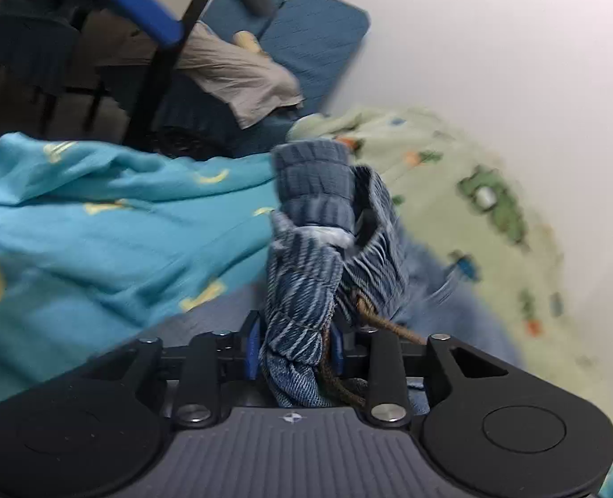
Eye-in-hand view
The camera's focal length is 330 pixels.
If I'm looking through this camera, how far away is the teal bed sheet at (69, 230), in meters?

Approximately 0.202 m.

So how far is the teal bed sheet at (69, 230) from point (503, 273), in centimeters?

It's about 60.0 cm.

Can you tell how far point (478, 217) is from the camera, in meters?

Roughly 0.550 m.

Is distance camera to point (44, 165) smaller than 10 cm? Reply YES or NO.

NO.

